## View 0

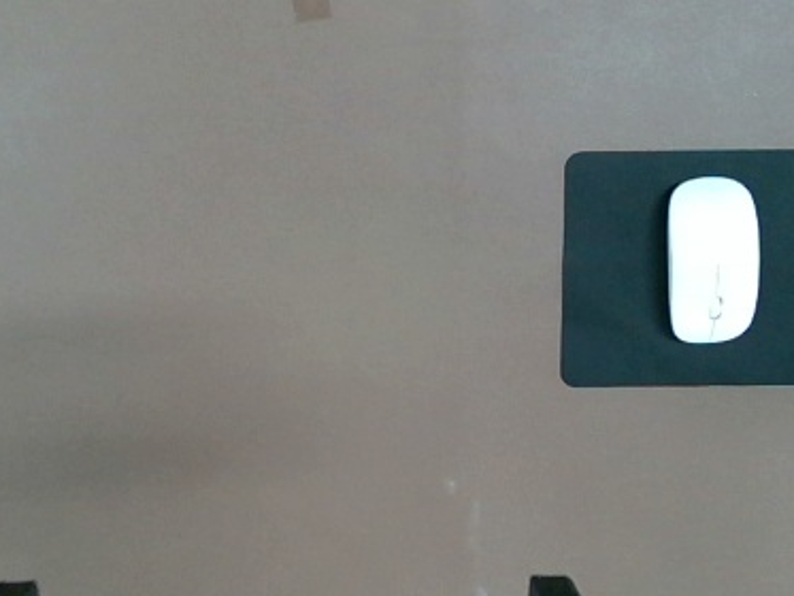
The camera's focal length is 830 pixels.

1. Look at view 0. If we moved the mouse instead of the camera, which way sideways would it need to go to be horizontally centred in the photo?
left
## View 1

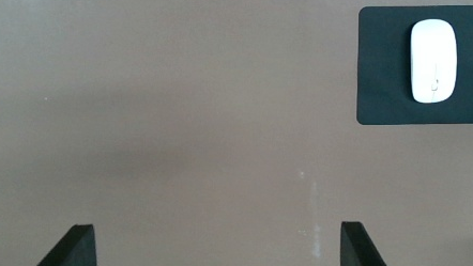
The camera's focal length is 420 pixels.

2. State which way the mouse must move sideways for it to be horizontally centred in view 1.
left
